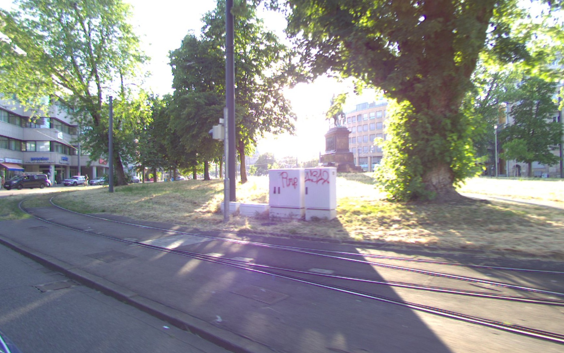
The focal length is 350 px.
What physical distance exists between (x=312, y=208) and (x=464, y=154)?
14.5ft

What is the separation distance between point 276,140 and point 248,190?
38.9ft

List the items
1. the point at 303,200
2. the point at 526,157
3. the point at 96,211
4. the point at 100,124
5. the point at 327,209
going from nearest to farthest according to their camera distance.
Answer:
the point at 327,209
the point at 303,200
the point at 96,211
the point at 100,124
the point at 526,157

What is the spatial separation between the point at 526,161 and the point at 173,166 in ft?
160

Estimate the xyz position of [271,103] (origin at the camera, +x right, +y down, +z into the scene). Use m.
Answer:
(-0.86, -5.84, 28.36)

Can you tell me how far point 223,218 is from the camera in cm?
1015

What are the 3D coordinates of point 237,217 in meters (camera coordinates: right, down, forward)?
(-1.38, 1.23, 10.69)

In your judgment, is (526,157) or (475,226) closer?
(475,226)

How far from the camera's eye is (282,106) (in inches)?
1032

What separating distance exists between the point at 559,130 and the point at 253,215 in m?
50.2

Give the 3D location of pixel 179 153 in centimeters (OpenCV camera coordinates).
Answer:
(-1021, -225, 3414)

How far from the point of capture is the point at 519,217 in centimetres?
772

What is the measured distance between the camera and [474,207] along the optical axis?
8.82m

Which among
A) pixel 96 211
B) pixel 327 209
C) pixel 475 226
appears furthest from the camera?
pixel 96 211

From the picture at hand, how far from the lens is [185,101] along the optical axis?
24626 mm

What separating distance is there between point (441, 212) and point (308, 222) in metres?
3.32

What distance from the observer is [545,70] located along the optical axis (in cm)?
817

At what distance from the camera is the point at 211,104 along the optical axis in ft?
81.3

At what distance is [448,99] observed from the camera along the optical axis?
9797 millimetres

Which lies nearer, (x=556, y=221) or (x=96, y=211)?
(x=556, y=221)

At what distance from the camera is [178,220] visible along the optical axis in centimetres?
1066

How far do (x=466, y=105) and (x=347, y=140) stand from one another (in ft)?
115

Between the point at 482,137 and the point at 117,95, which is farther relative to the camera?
the point at 117,95
